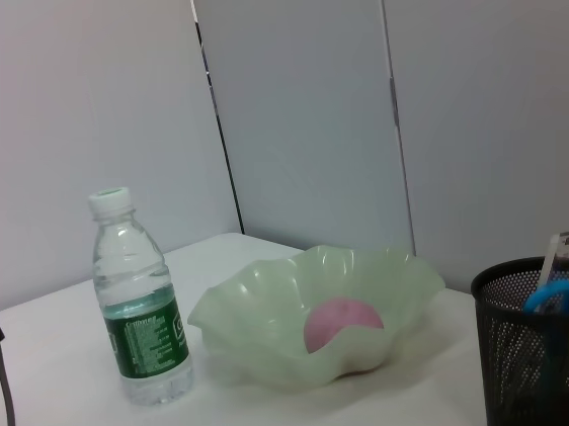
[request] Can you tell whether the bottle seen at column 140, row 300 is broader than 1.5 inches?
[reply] Yep.
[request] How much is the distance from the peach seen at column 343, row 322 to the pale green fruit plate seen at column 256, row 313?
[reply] Approximately 5.3 inches.
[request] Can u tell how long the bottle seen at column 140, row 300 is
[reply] Approximately 7.0 inches.
